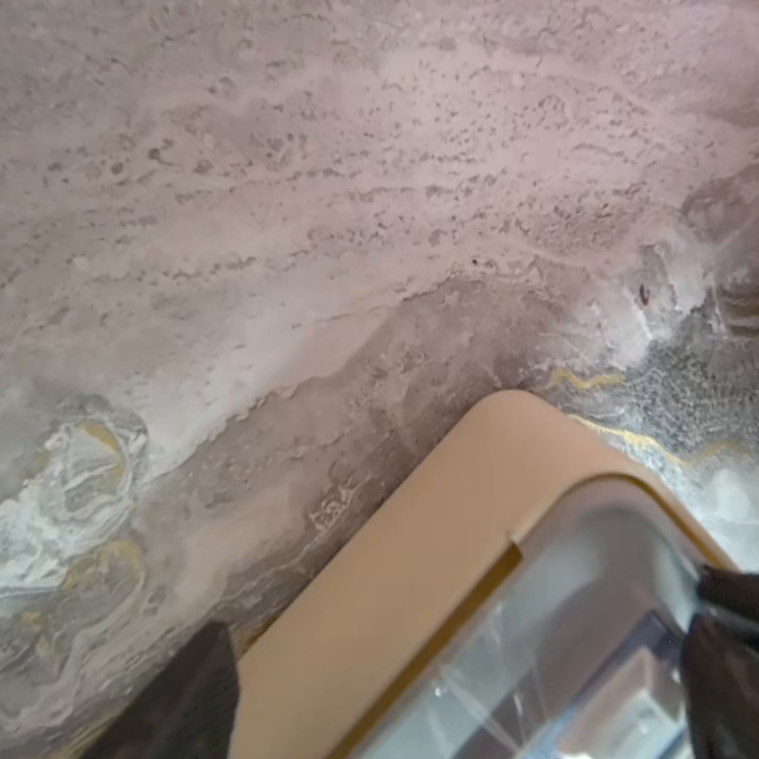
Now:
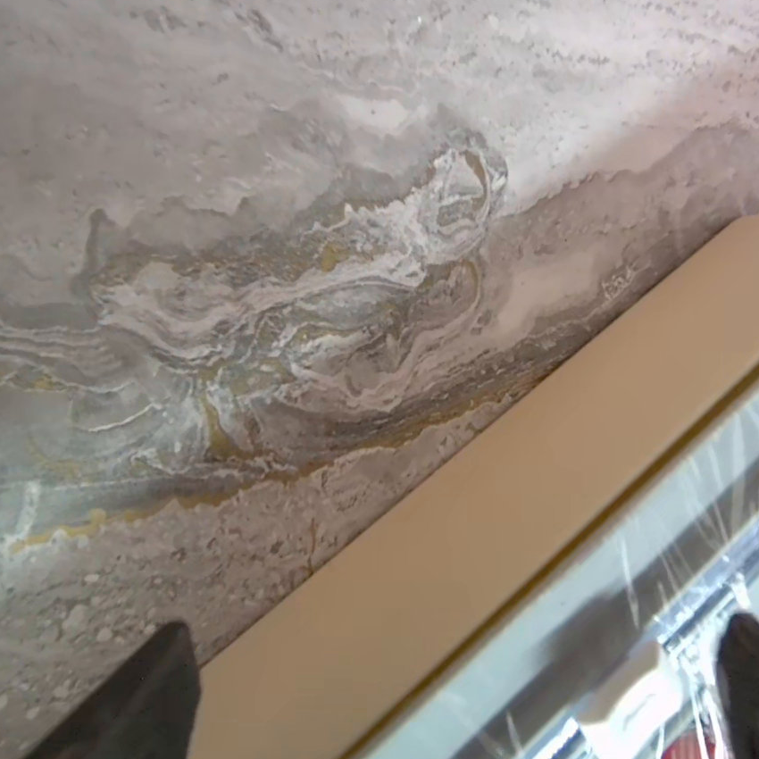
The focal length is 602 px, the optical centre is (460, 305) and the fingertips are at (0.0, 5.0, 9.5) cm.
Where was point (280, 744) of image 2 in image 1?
out of view
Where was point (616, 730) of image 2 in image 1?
out of view
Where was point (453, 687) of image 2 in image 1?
out of view
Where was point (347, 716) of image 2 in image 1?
out of view
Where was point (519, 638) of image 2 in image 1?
out of view
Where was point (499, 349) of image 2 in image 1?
[187, 623]
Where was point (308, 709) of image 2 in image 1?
out of view
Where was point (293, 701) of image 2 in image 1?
out of view
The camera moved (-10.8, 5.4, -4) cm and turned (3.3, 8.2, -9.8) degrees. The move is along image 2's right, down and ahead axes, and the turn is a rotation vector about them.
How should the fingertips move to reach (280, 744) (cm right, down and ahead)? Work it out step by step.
Same point in image 1: out of view, so can't triangulate
Depth by eye: about 11.4 cm
Right of the camera: about -3.4 cm
Down from the camera: about 7.8 cm
From the fingertips = (right, down, depth) - fingertips = (-3.4, 7.8, 11.4) - (0.0, 5.0, 9.5) = (-3.4, 2.8, 1.9) cm
Is that point where the fingertips would close? no
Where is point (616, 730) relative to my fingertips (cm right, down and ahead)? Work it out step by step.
Same point in image 1: out of view, so can't triangulate
Depth by eye: about 11.2 cm
Right of the camera: about 2.9 cm
Down from the camera: about 7.4 cm
From the fingertips = (right, down, depth) - fingertips = (2.9, 7.4, 11.2) - (0.0, 5.0, 9.5) = (2.9, 2.4, 1.7) cm
Is that point where the fingertips would close? no
